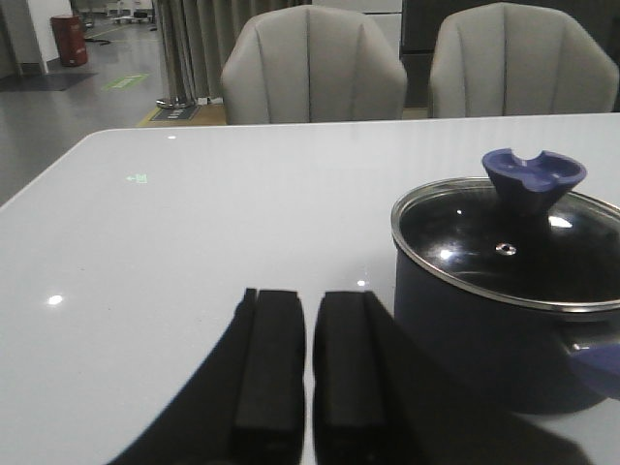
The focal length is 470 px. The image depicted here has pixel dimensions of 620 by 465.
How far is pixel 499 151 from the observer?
325 millimetres

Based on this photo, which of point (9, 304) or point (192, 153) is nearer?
point (9, 304)

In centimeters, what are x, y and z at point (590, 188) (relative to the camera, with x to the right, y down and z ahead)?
(34.7, -2.8, 59.4)

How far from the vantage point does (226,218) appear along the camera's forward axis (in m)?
0.536

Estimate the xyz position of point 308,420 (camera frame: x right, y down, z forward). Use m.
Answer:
(-0.001, 0.127, 0.289)

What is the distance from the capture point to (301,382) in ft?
0.268

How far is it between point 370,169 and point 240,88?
60.1 cm

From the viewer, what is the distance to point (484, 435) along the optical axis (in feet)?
0.208

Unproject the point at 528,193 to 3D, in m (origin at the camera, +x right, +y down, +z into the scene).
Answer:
(0.130, -0.011, 0.286)

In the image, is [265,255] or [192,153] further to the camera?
[192,153]

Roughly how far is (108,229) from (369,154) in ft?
1.245

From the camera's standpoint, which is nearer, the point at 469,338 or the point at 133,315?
the point at 469,338

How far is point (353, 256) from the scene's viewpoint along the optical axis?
0.461m

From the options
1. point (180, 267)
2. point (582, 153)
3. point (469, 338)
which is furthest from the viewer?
point (582, 153)

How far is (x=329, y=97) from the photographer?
1250 millimetres

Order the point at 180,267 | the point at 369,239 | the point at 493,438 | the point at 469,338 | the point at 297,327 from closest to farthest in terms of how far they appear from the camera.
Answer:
the point at 493,438 < the point at 297,327 < the point at 469,338 < the point at 180,267 < the point at 369,239

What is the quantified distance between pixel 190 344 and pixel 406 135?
1.791ft

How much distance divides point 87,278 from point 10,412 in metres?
0.146

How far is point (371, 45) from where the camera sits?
1.189 metres

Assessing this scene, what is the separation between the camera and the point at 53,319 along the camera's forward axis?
384 millimetres

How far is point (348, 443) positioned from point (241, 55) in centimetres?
117.2

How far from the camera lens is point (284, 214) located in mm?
542
